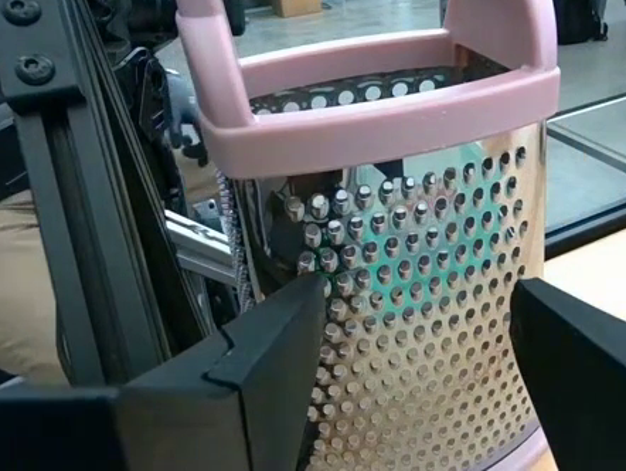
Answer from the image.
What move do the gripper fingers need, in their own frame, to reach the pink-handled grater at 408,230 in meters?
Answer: 0.001 to the left, 0.001 up, 0.033 forward
